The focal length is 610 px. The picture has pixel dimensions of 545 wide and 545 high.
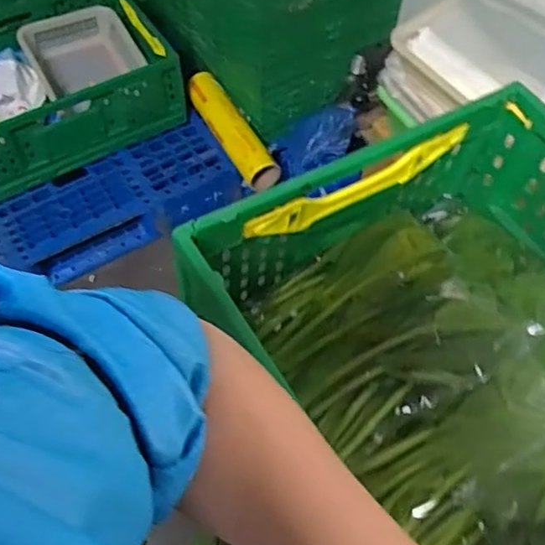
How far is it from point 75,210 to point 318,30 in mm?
708

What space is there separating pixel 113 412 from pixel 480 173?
2.063 ft

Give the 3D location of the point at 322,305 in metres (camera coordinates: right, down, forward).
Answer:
(0.051, 0.034, 0.621)

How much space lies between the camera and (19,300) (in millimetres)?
234

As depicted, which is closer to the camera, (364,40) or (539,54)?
(539,54)

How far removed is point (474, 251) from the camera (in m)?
0.686

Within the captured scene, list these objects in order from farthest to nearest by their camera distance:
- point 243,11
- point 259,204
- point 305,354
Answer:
1. point 243,11
2. point 305,354
3. point 259,204

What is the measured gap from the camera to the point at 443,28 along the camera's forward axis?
1.162 meters

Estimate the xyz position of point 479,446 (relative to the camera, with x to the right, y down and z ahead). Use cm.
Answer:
(17.5, 14.7, 51.8)

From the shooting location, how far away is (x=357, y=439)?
537 millimetres

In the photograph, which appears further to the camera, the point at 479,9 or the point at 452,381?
the point at 479,9

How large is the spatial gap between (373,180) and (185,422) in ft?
1.410

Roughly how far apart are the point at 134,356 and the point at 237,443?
2.60 inches

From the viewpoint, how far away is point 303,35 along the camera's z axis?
1381mm

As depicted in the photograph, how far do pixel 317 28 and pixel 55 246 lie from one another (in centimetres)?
78.6

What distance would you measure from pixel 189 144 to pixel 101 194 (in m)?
0.271

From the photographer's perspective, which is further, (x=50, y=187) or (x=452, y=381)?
(x=50, y=187)

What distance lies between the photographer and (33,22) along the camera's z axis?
1.577 meters

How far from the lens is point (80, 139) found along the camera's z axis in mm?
1494

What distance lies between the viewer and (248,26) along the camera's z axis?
1343mm

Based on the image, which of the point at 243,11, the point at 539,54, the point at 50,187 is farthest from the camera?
the point at 50,187

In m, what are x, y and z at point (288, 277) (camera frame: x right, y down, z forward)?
(0.018, 0.005, 0.677)

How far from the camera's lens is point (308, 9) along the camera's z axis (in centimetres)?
132.7
